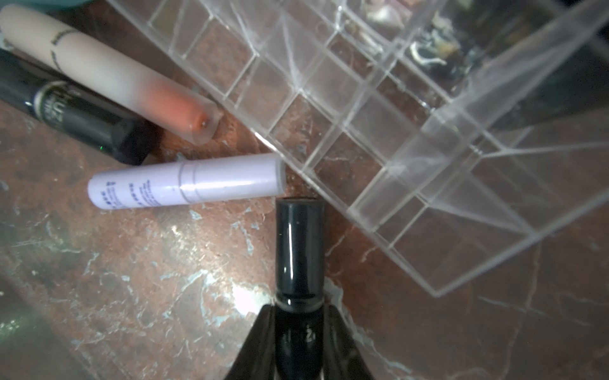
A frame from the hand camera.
1. Work out how far the lilac tube near (188, 184) is from the camera's viewpoint. Measure in cm. A rough figure will do. Reply in plain English.
The distance between the lens and the lilac tube near (188, 184) is 9 cm.
2. In this picture, how far from the camera is the black tube near (75, 109)? Measure in cm. A rough figure will do. Reply in plain English.
The black tube near (75, 109) sits 8 cm from the camera.
3. How far is the surface at (72, 235) from me, looking through this camera? Measure in cm. A rough figure will do. Reply in plain English.
The scene depth at the surface at (72, 235) is 11 cm.
